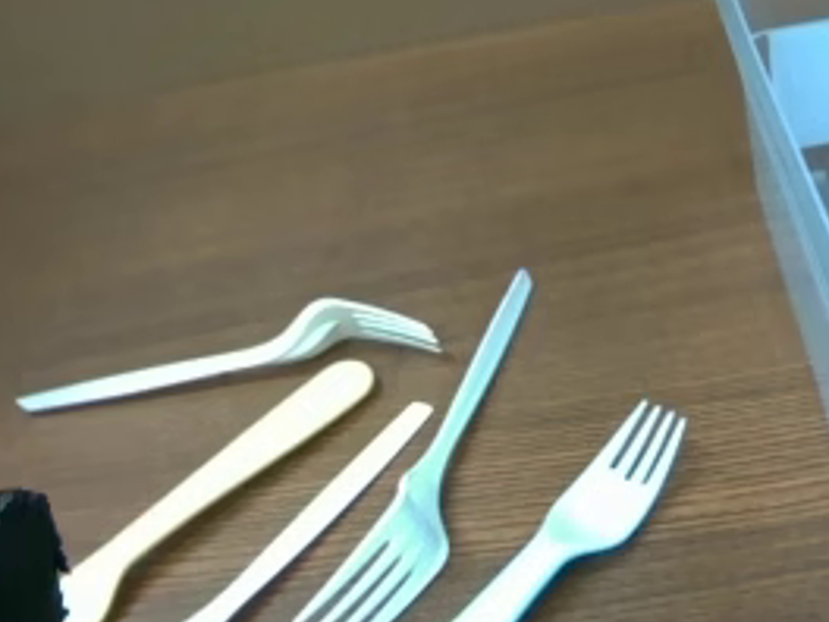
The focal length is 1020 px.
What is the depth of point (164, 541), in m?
0.33
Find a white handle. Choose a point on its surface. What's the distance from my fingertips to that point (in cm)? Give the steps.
Where the fingertips would meet: pixel (541, 543), depth ≈ 9.5 cm
White handle: pixel (337, 387), depth ≈ 36.8 cm
Ahead = object depth − fingertip depth = 36.8 − 9.5 = 27.3 cm
Right of the fingertips ≈ -7.6 cm
Down from the fingertips ≈ 4.0 cm
Total distance = √(ahead² + right² + down²) = √(27.3² + (-7.6)² + 4.0²) = 28.6 cm
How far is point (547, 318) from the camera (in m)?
0.39
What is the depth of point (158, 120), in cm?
60.4
